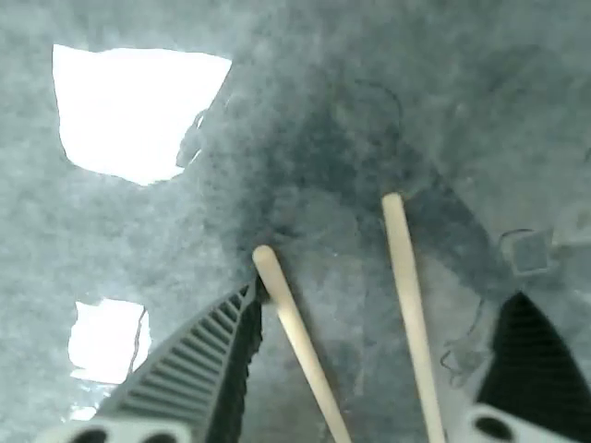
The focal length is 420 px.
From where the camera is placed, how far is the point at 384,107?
0.09 m

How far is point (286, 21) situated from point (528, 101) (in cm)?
5.2

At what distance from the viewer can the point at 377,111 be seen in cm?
8.7

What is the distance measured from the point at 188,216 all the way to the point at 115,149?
22 millimetres

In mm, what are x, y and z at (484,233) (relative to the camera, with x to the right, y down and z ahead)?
(47, 3, 104)

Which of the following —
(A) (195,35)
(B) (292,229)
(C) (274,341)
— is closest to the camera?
(A) (195,35)

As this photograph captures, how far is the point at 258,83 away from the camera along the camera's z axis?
0.08 metres

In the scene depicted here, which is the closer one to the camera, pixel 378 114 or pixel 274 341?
pixel 378 114

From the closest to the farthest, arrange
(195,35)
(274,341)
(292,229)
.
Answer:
(195,35) → (292,229) → (274,341)

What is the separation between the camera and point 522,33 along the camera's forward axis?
79 millimetres

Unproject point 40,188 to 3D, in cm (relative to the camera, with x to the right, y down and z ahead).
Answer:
(-5.9, -0.8, 9.8)

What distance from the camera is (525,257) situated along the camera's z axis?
10.8cm

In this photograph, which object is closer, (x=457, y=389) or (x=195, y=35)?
(x=195, y=35)

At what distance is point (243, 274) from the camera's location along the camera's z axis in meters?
0.11

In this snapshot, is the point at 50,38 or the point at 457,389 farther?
the point at 457,389

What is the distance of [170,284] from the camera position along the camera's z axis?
114 millimetres

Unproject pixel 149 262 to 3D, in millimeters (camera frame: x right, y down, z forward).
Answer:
(-38, 11, 110)

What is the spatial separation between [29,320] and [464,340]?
0.422 feet

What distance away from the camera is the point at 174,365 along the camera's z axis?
0.09 m

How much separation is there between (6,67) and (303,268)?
0.08 m

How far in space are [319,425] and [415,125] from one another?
0.373 feet

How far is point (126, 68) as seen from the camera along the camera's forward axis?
8.3cm

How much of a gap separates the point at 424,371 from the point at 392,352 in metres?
0.01
